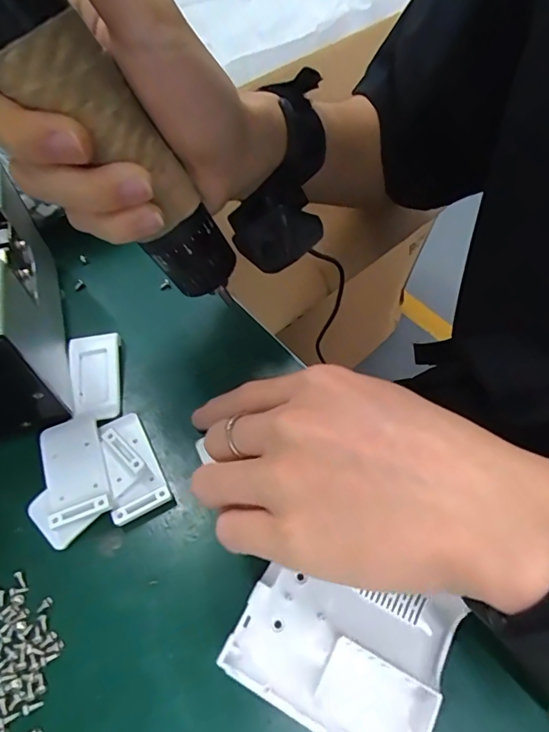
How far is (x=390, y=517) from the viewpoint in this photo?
150 millimetres

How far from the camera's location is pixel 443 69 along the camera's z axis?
243 mm

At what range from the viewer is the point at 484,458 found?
15.2 centimetres

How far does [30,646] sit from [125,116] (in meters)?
0.216

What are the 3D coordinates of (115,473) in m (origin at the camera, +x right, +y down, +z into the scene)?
(-0.078, 0.053, 0.228)

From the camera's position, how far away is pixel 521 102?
23.4 cm

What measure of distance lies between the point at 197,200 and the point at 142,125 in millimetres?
37

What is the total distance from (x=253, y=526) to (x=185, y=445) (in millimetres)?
83

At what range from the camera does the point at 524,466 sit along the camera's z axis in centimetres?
14.9

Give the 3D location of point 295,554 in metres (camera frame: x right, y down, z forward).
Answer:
(0.007, 0.067, 0.163)

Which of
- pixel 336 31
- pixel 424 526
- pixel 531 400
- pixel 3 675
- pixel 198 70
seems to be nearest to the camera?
pixel 424 526

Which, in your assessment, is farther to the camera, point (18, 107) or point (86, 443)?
point (86, 443)

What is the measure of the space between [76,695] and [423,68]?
13.64 inches

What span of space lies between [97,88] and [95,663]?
8.72 inches

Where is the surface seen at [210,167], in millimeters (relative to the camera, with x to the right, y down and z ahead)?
(-28, -86, 200)

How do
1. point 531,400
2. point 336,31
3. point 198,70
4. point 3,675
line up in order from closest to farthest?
1. point 198,70
2. point 3,675
3. point 531,400
4. point 336,31

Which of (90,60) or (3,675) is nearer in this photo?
(90,60)

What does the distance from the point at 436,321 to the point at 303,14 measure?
70.6 centimetres

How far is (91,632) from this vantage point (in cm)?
19.9

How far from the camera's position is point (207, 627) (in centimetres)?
20.2

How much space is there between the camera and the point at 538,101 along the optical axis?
0.227m

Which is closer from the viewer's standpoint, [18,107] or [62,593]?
[18,107]

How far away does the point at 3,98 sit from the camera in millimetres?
155
